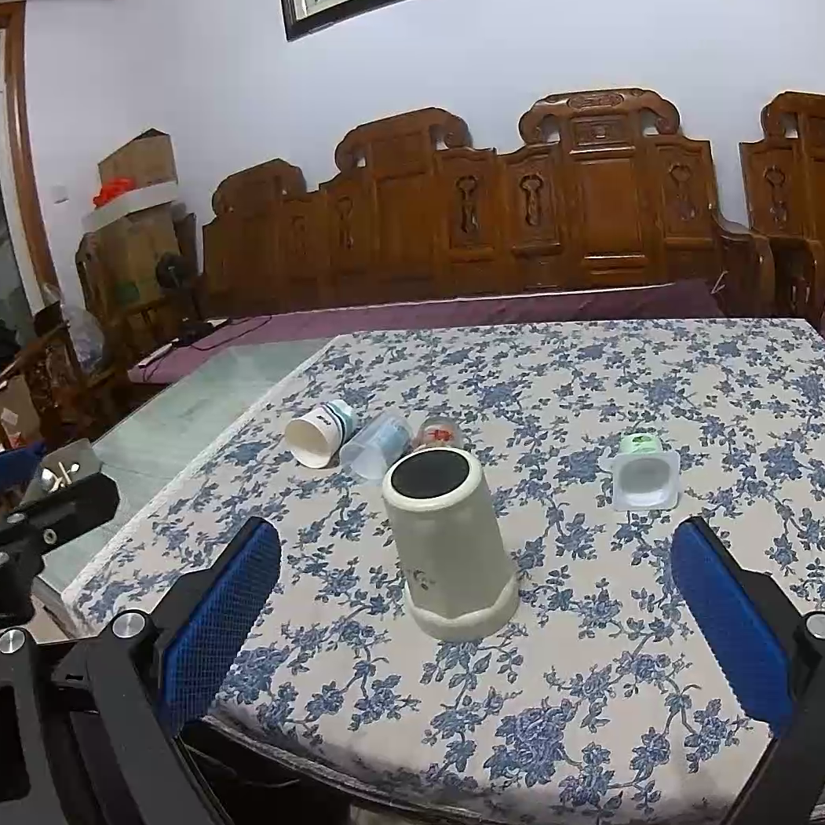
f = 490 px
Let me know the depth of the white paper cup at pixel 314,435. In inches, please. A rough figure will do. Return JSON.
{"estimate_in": 23}
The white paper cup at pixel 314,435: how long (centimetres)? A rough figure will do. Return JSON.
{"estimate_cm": 10}
